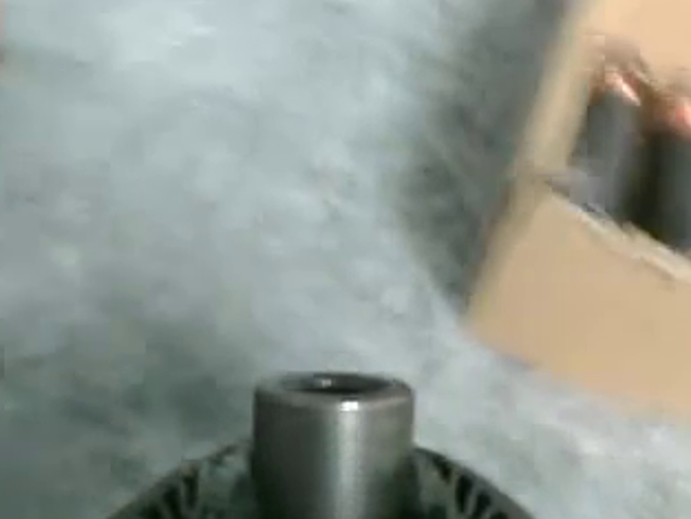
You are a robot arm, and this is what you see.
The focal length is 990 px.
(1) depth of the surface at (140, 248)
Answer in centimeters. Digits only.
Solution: 19.7
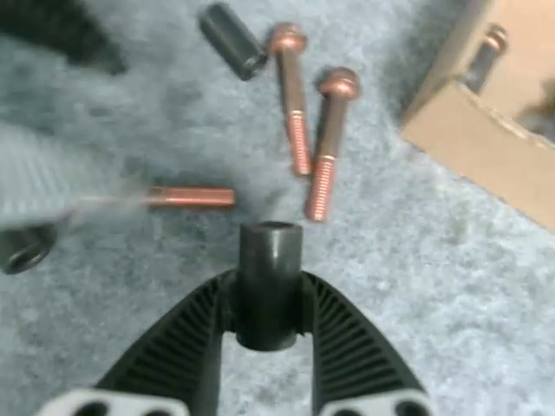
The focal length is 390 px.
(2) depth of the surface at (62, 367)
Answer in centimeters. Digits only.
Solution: 14.2
